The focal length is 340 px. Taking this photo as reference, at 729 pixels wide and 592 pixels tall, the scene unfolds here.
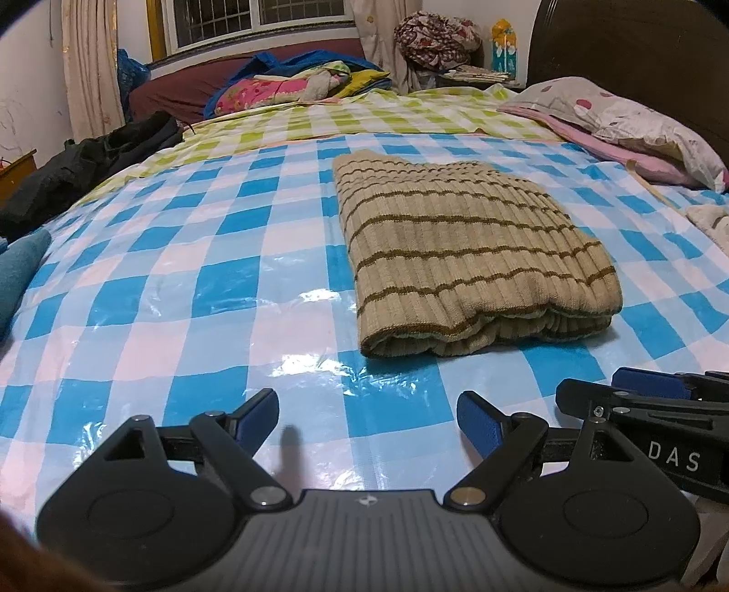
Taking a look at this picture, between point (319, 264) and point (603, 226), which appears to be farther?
point (603, 226)

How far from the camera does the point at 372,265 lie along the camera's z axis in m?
0.199

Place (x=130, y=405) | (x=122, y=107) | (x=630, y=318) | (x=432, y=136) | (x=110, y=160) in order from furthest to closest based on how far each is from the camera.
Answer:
1. (x=122, y=107)
2. (x=110, y=160)
3. (x=432, y=136)
4. (x=630, y=318)
5. (x=130, y=405)

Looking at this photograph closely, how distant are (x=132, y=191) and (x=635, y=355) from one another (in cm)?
74.0

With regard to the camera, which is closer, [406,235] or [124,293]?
[406,235]

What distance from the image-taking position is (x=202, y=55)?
5.084 feet

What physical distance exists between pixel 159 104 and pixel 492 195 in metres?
2.377

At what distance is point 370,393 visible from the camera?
182 millimetres

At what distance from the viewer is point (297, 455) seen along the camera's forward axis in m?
0.157

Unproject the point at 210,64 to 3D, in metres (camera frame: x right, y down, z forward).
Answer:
(-0.978, -1.569, 1.508)

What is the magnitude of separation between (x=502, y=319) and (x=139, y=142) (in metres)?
1.052

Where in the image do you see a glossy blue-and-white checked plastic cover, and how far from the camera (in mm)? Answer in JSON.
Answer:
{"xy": [182, 273], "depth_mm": 268}

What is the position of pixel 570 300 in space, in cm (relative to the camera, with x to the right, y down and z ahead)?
(12.2, -1.0, 17.9)

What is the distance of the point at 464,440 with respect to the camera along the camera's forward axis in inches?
6.23

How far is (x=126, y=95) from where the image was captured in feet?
4.853

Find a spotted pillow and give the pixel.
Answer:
(638,119)

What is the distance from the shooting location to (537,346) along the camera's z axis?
0.198 metres

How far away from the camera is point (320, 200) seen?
0.358 meters

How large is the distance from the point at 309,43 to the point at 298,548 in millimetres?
2345
